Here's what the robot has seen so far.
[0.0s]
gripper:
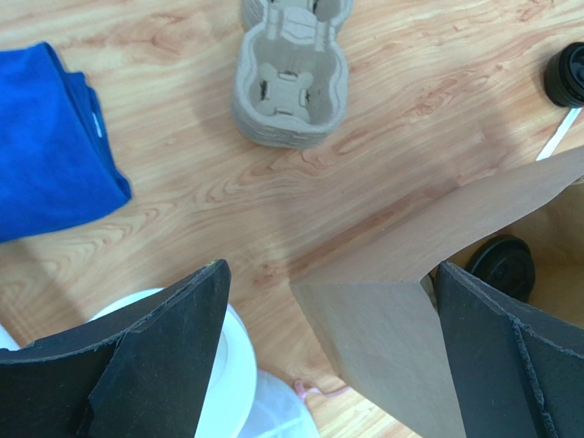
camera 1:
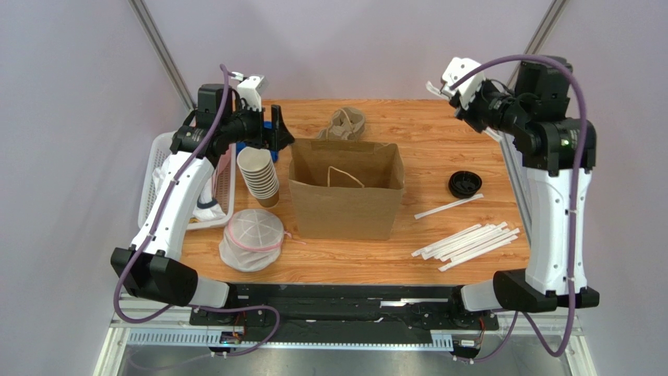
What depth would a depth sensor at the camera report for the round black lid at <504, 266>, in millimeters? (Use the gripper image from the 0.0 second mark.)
about 352 mm
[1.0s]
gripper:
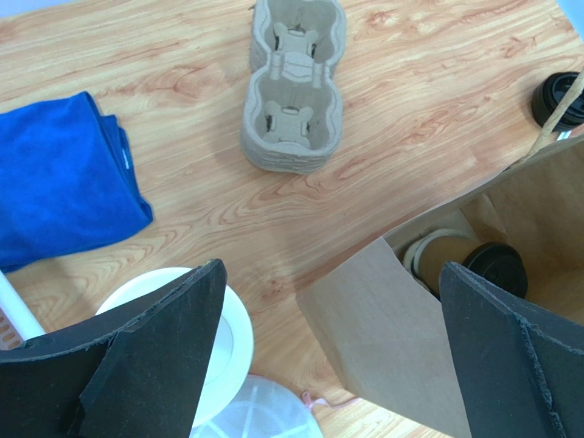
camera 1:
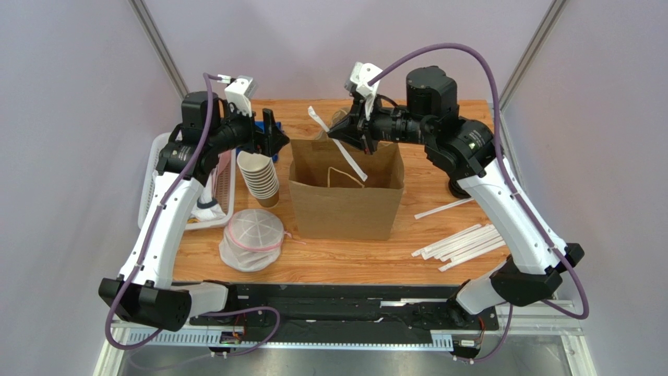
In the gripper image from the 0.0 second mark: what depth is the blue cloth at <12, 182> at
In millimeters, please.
about 369 mm
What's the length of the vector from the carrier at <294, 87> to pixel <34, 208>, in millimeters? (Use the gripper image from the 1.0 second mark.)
about 293 mm
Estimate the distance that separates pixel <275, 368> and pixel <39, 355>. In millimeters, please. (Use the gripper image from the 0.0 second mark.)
about 382 mm
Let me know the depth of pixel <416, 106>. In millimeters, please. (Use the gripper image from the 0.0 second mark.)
about 500 mm
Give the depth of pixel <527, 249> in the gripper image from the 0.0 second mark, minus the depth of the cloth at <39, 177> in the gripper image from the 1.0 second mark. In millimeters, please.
-70 mm
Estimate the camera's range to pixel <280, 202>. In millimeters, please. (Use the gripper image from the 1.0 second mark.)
about 492 mm
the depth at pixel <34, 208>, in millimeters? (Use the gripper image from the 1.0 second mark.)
about 419 mm
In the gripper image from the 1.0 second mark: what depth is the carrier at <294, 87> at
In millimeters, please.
about 444 mm
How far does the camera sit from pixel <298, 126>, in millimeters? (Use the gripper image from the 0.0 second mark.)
about 368 mm
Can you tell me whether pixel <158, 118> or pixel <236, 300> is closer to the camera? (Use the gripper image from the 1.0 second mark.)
pixel <236, 300>
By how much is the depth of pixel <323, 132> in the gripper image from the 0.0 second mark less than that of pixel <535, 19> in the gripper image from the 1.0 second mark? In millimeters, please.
274 mm
